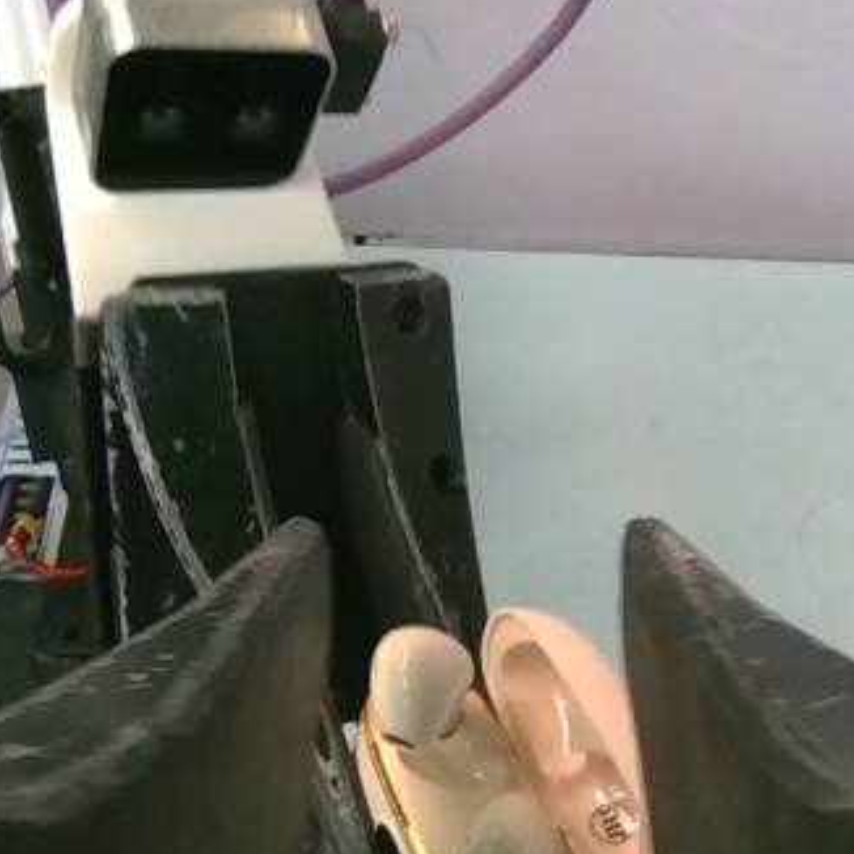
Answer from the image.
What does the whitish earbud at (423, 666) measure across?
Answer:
15 millimeters
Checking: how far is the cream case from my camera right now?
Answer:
172 millimeters
